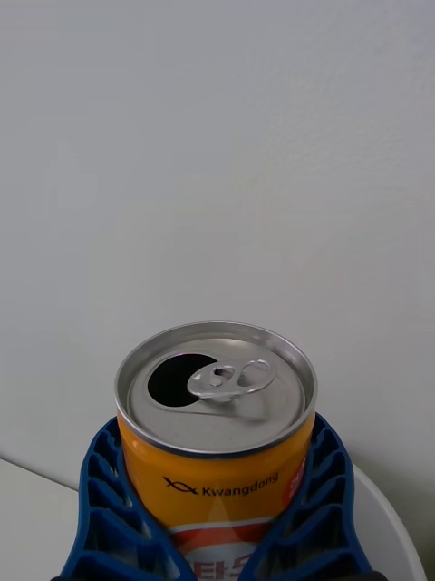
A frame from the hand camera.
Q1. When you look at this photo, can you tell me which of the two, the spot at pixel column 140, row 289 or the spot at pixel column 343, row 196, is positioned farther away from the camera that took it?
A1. The spot at pixel column 140, row 289 is farther.

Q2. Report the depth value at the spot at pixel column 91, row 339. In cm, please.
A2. The depth is 33.4 cm.

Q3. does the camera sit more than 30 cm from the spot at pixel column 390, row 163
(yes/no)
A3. no

